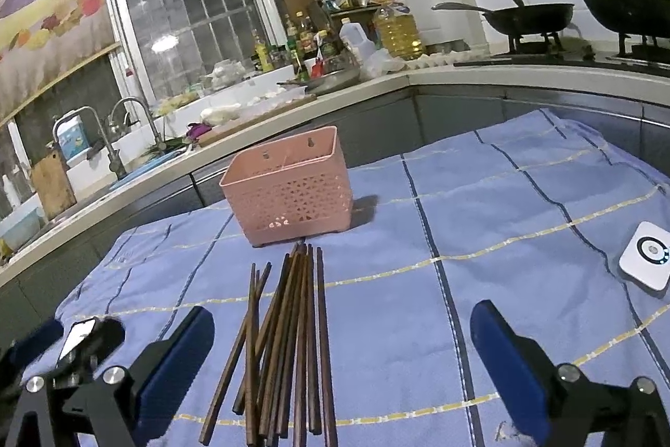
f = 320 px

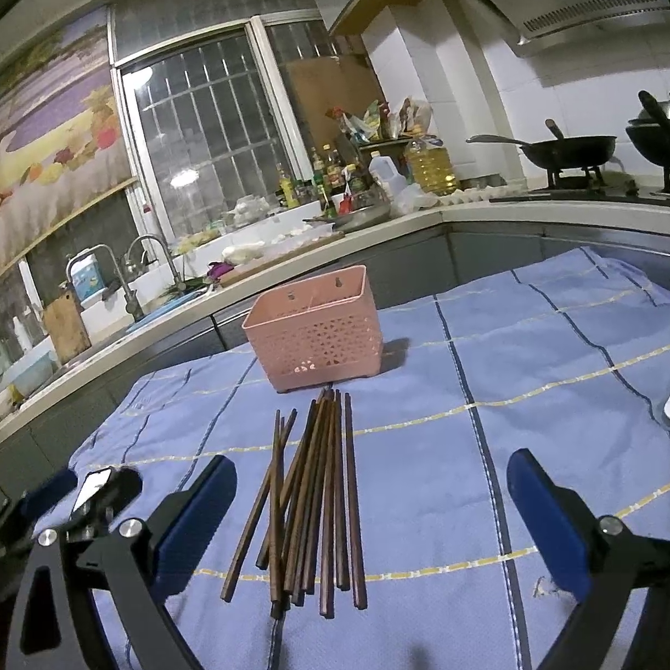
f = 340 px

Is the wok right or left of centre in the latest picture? right
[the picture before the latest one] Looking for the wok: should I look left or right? right
